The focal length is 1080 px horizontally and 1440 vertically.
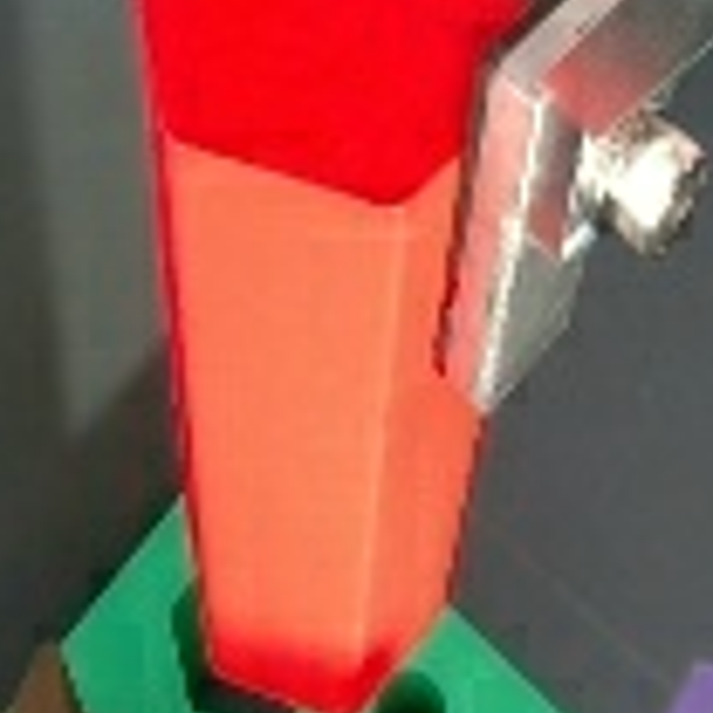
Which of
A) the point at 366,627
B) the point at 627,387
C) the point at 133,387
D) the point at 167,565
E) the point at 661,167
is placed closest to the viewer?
the point at 661,167

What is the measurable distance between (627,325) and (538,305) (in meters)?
0.341

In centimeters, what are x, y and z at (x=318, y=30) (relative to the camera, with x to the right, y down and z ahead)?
(-0.5, -2.8, 12.6)

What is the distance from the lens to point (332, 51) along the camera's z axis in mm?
125

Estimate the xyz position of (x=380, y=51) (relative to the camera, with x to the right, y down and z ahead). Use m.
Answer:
(0.003, -0.026, 0.125)

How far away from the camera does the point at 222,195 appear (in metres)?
0.119

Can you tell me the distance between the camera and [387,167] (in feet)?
0.379

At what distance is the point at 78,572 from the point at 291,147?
27.0 cm

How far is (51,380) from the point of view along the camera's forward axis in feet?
1.170

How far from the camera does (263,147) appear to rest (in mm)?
117

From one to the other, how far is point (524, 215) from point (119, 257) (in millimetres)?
280

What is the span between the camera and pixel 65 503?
14.15 inches

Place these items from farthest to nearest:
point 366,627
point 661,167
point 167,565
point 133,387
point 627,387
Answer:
point 627,387, point 133,387, point 167,565, point 366,627, point 661,167

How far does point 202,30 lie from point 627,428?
33.0cm

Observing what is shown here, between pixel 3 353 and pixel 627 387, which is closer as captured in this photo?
pixel 3 353

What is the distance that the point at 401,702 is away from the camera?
0.340 m

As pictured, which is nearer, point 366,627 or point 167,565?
point 366,627

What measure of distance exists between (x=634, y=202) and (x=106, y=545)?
0.953ft

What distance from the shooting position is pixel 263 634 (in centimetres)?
17.7

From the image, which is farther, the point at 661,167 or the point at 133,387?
the point at 133,387

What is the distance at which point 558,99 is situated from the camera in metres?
0.105

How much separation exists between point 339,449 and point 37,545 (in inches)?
9.53

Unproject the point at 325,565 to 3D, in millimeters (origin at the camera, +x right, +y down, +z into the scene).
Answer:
(-5, 23, 157)
